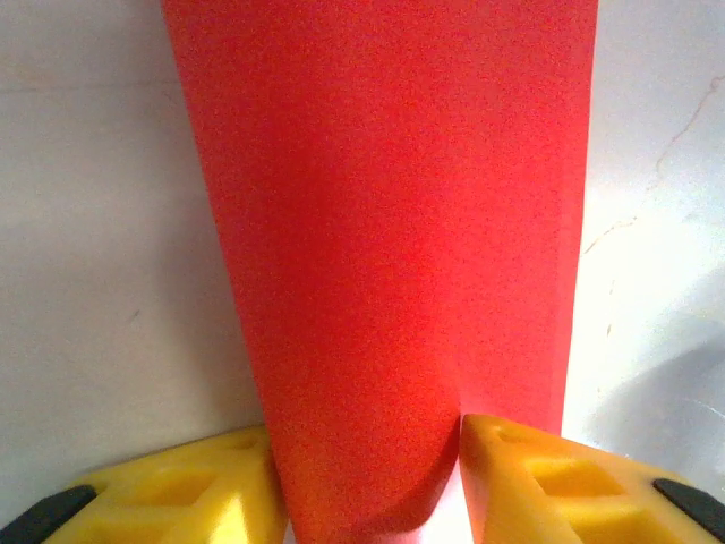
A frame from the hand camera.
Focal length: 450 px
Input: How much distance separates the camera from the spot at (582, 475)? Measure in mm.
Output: 70 mm
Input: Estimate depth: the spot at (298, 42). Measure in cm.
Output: 6.2 cm
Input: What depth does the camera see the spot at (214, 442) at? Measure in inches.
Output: 3.1 in
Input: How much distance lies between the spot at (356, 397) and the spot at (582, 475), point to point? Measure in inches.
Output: 1.5 in
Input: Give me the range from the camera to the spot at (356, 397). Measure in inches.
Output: 3.1 in
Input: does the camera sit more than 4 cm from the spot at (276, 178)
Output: yes
